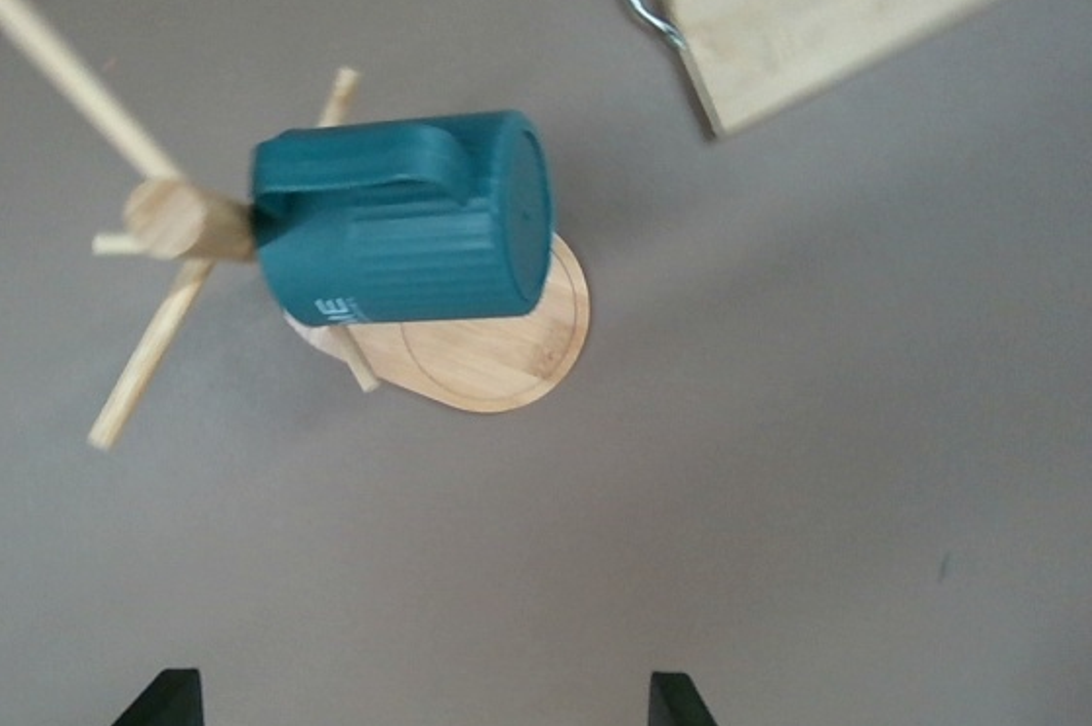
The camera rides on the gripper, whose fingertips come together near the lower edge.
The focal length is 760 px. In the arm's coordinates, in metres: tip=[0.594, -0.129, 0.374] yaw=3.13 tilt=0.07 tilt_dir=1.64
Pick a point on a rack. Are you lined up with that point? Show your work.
Rack: at (516, 344)
Spot straight below the gripper: (455, 435)
Error right in the picture ~ 0.043 m
Error up in the picture ~ 0.065 m
Picture right, in the arm's axes = (cos(yaw), sin(yaw)) = (cos(3.13), sin(3.13)) = (-1.000, 0.012)
Picture up, in the arm's axes = (-sin(yaw), cos(yaw)) = (-0.012, -1.000)
Move = error right * picture right + error up * picture up = 0.043 * (-1.000, 0.012) + 0.065 * (-0.012, -1.000) = (-0.044, -0.064) m
Goal = tip + move = (0.594, -0.129) + (-0.044, -0.064) = (0.550, -0.193) m
Distance to move = sqrt((-0.044)**2 + (-0.064)**2) = 0.078 m
Lined up (within 0.02 m)? 0.078 >= 0.02, so no
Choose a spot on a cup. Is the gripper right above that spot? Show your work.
Cup: at (397, 217)
Spot straight below the gripper: (455, 435)
Error right in the picture ~ -0.013 m
Error up in the picture ~ 0.121 m
Picture right, in the arm's axes = (cos(yaw), sin(yaw)) = (cos(3.13), sin(3.13)) = (-1.000, 0.012)
Picture up, in the arm's axes = (-sin(yaw), cos(yaw)) = (-0.012, -1.000)
Move = error right * picture right + error up * picture up = -0.013 * (-1.000, 0.012) + 0.121 * (-0.012, -1.000) = (0.012, -0.121) m
Goal = tip + move = (0.594, -0.129) + (0.012, -0.121) = (0.606, -0.250) m
Distance to move = sqrt(0.012**2 + (-0.121)**2) = 0.122 m
Lined up (within 0.02 m)? 0.122 >= 0.02, so no
